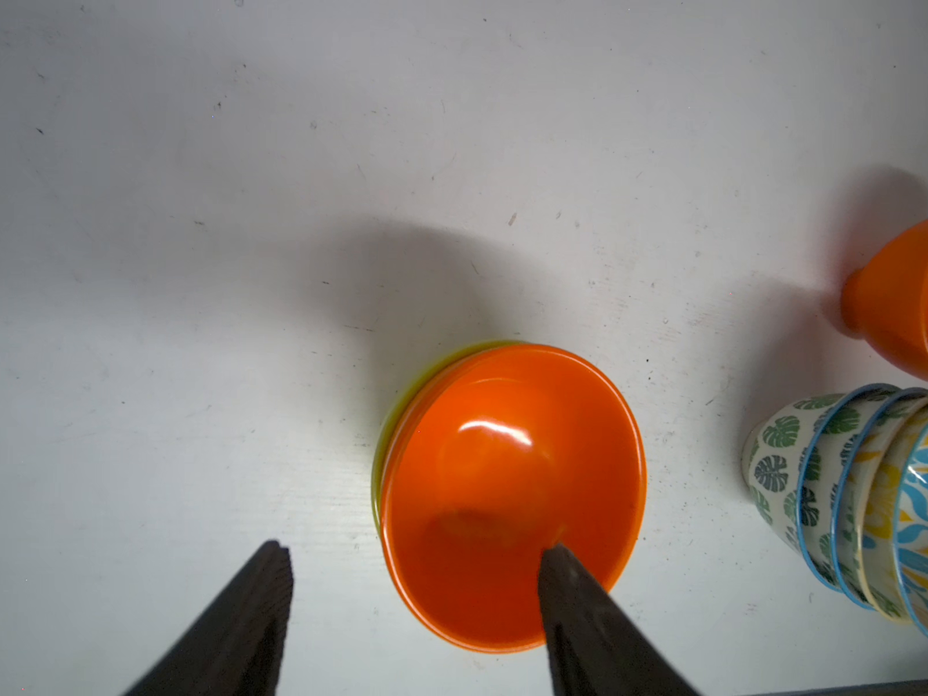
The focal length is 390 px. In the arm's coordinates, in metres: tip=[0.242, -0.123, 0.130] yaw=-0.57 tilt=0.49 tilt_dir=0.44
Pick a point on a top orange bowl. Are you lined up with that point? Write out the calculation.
Top orange bowl: pixel (516, 462)
Spot straight below the gripper: (388, 491)
Gap right in the picture ~ 0.073 m
Gap up in the picture ~ -0.012 m (measured in the arm's xy plane; from this camera angle, the point appears above the landing spot)
Picture right, in the arm's axes = (cos(yaw), sin(yaw)) = (cos(-0.57), sin(-0.57)) = (0.842, -0.540)
Picture up, in the arm's axes = (-sin(yaw), cos(yaw)) = (0.540, 0.842)
Move = gap right * picture right + gap up * picture up = 0.073 * (0.842, -0.540) + (-0.012) * (0.540, 0.842) = (0.055, -0.050) m
Goal = tip + move = (0.242, -0.123) + (0.055, -0.050) = (0.297, -0.173) m
Length of the move = sqrt(0.055**2 + (-0.050)**2) = 0.074 m
Lined up (within 0.02 m)? 0.074 >= 0.02, so no
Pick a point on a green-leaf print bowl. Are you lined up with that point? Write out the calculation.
Green-leaf print bowl: pixel (779, 448)
Spot straight below the gripper: (388, 491)
Gap right in the picture ~ 0.252 m
Gap up in the picture ~ -0.020 m (measured in the arm's xy plane; from this camera angle, the point appears above the landing spot)
Picture right, in the arm's axes = (cos(yaw), sin(yaw)) = (cos(-0.57), sin(-0.57)) = (0.842, -0.540)
Picture up, in the arm's axes = (-sin(yaw), cos(yaw)) = (0.540, 0.842)
Move = gap right * picture right + gap up * picture up = 0.252 * (0.842, -0.540) + (-0.020) * (0.540, 0.842) = (0.201, -0.153) m
Goal = tip + move = (0.242, -0.123) + (0.201, -0.153) = (0.443, -0.276) m
Length of the move = sqrt(0.201**2 + (-0.153)**2) = 0.253 m
Lined up (within 0.02 m)? 0.253 >= 0.02, so no
